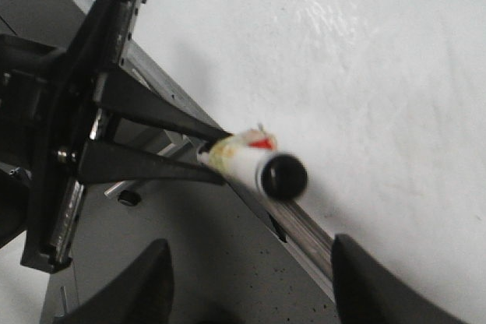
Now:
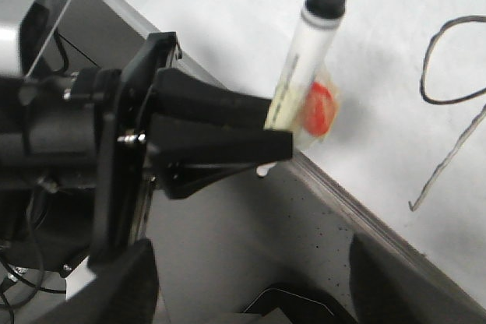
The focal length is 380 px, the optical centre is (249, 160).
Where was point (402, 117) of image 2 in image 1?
[327, 112]
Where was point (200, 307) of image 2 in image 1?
out of view
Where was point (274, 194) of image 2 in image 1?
[215, 229]
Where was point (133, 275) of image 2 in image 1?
on the gripper
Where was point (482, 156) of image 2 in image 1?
[389, 147]
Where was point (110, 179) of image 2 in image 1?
moved
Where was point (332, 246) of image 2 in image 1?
[265, 287]
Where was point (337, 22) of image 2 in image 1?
moved
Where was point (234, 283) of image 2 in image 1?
hidden
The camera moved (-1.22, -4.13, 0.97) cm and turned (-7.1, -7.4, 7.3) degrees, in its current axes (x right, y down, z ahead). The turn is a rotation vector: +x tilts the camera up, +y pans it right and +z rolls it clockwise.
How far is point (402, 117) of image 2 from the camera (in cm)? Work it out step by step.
Same point in image 1: (327, 112)
Lens distortion: small
Corrected for the turn = (327, 112) rotated by (7.1, 7.4, -7.3) degrees = (372, 47)
Disparity in y = 47 - 117 = -70 px
Pixels from centre = 47 - 160 = -113 px
Depth = (focal length * move down - pixels from centre * move ahead) / disparity = (380 * (-4.13) - (-113) * 0.97) / (-70) = (-1569.4 - (-109.61)) / (-70) = -1459.79 / (-70) = 20.9 cm
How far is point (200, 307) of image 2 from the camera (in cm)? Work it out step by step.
Same point in image 1: out of view, so can't triangulate
Depth by eye ≈ 124.5 cm
